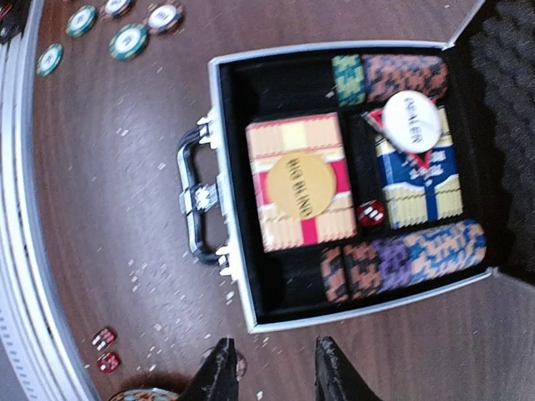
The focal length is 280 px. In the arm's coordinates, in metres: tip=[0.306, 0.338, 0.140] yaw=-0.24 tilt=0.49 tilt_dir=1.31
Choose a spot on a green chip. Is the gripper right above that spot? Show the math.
Green chip: pixel (129, 42)
Going straight down, the gripper lands at: (274, 283)
Error right in the image ≈ -0.137 m
Error up in the image ≈ 0.219 m
Image right, in the arm's axes = (cos(yaw), sin(yaw)) = (cos(-0.24), sin(-0.24)) = (0.971, -0.238)
Image up, in the arm's axes = (-sin(yaw), cos(yaw)) = (0.238, 0.971)
Move = error right × image right + error up × image up = -0.137 × (0.971, -0.238) + 0.219 × (0.238, 0.971) = (-0.081, 0.245) m
Target = tip + move = (0.306, 0.338) + (-0.081, 0.245) = (0.225, 0.583) m
Length of the move = √((-0.081)² + 0.245²) = 0.258 m
Lined up (within 0.02 m)? 0.258 ≥ 0.02, so no
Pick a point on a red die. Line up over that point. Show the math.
Red die: pixel (370, 212)
Going straight down, the gripper lands at: (274, 283)
Error right in the image ≈ 0.072 m
Error up in the image ≈ 0.051 m
Image right, in the arm's axes = (cos(yaw), sin(yaw)) = (cos(-0.24), sin(-0.24)) = (0.971, -0.238)
Image up, in the arm's axes = (-sin(yaw), cos(yaw)) = (0.238, 0.971)
Move = error right × image right + error up × image up = 0.072 × (0.971, -0.238) + 0.051 × (0.238, 0.971) = (0.082, 0.032) m
Target = tip + move = (0.306, 0.338) + (0.082, 0.032) = (0.388, 0.370) m
Length of the move = √(0.082² + 0.032²) = 0.088 m
Lined up before the move (within 0.02 m)? 0.088 ≥ 0.02, so no
